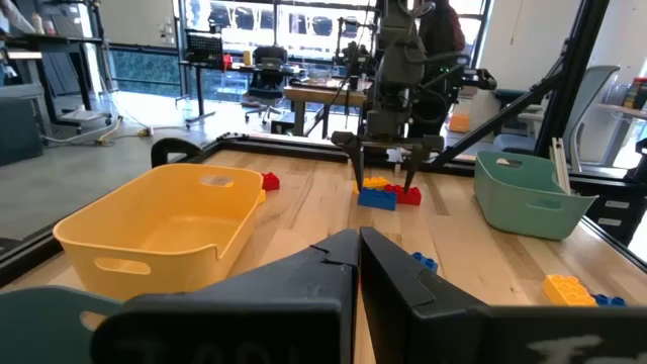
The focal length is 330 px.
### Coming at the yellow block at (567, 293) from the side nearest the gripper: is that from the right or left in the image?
Left

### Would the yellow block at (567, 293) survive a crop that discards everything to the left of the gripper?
Yes

